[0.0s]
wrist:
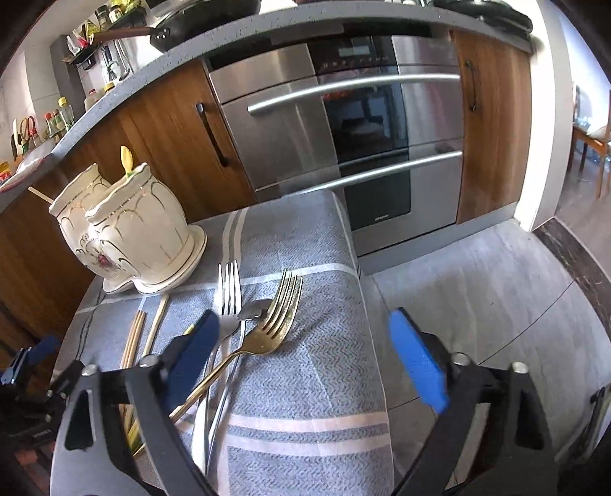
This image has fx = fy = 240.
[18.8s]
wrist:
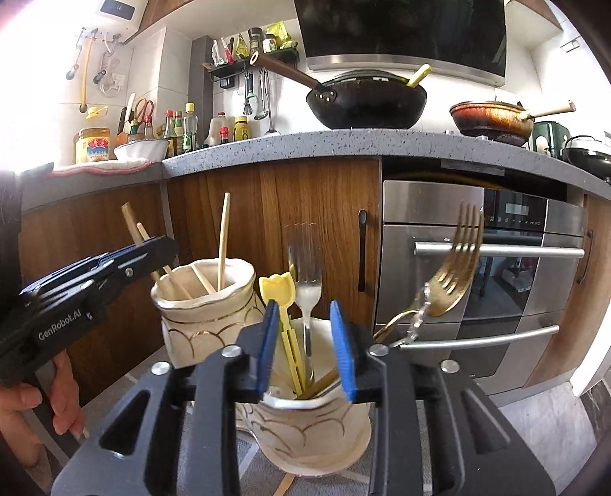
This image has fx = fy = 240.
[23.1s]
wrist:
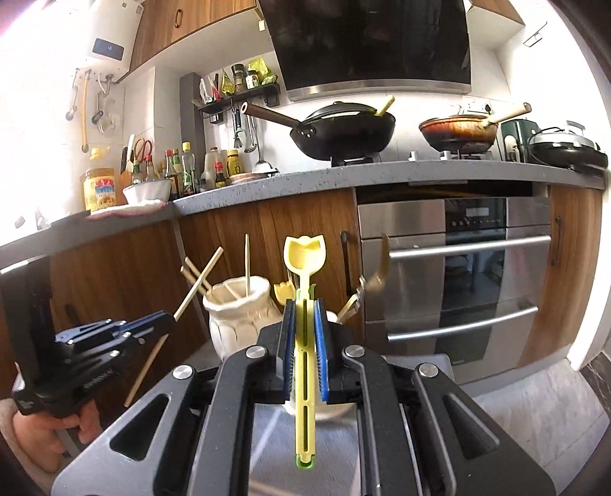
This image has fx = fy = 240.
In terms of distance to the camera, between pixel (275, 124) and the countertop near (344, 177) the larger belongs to pixel (275, 124).
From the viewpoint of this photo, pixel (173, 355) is 507 millimetres away.
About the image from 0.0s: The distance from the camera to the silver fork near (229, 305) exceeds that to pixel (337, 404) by 75 millimetres.
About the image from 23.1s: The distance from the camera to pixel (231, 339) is 234 millimetres.
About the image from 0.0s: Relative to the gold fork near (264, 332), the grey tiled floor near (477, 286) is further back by 472 millimetres.
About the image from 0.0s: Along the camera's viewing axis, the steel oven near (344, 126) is 457 millimetres out.
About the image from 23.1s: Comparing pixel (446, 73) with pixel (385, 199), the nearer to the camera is pixel (385, 199).
